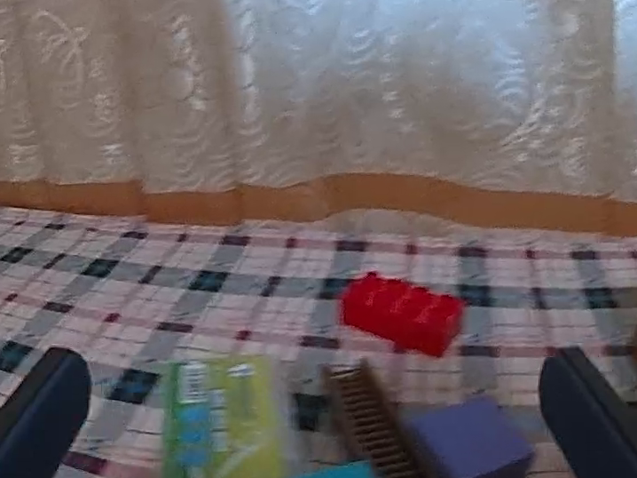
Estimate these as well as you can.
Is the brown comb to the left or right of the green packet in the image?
right
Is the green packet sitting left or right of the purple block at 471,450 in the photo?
left
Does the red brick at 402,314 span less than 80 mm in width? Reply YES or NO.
YES
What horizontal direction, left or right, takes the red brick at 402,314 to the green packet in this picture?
left
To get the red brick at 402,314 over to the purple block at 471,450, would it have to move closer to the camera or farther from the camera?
closer
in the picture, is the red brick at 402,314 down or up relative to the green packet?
up
